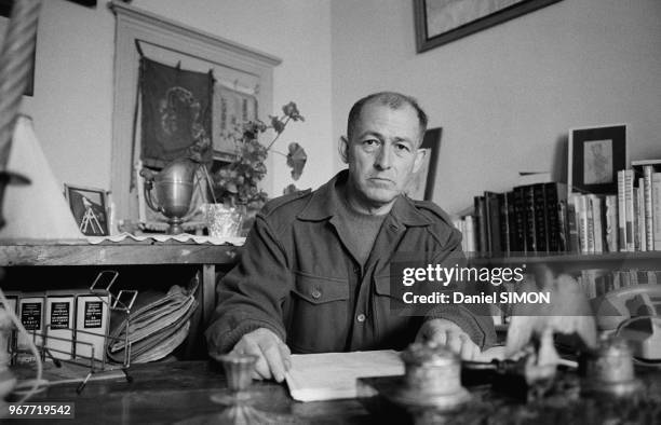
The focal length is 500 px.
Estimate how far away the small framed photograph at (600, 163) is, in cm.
223.6
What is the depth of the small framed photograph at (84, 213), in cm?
201.8
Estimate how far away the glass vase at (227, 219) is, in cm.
190.9
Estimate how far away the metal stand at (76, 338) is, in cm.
109.7
